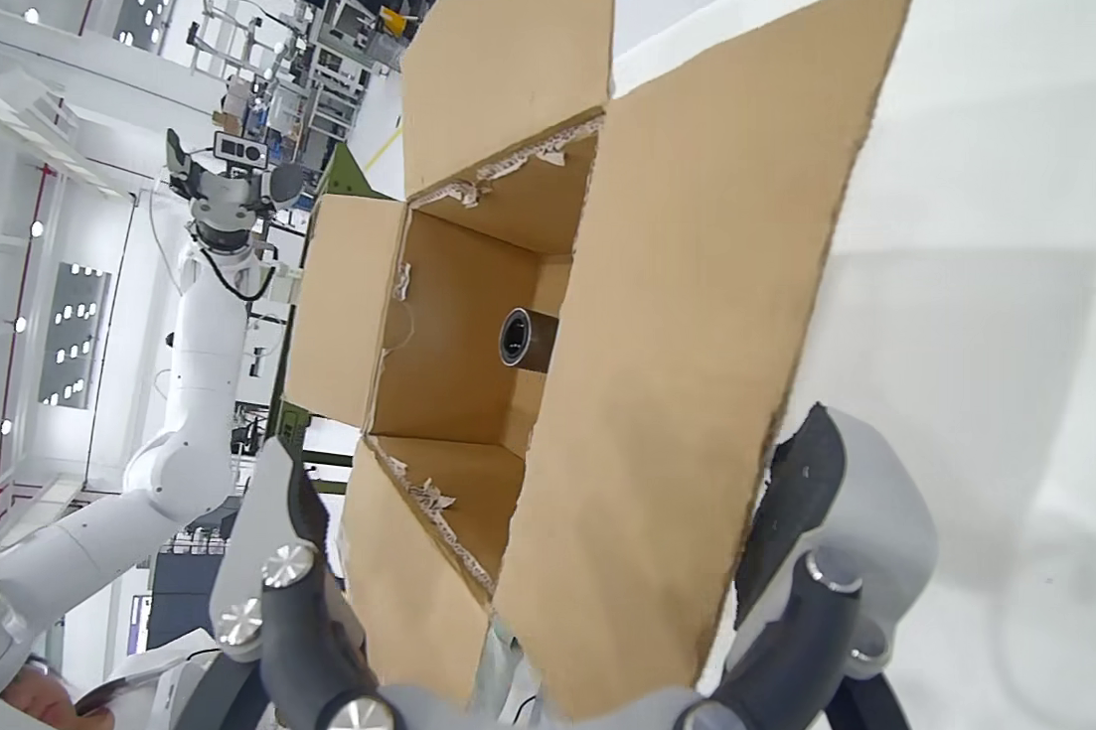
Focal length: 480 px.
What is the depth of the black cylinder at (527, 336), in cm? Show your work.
Real size ≈ 4.7 cm
Edge pixels: (520, 367), (534, 311)
Size in the image = √((534 - 520)² + (367 - 311)²) = 58 px
Depth = focal length · real size / size in the image = 480 · 4.7 / 58 = 38.9 cm
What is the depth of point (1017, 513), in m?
0.189
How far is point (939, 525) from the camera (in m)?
0.213
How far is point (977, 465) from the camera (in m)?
0.203
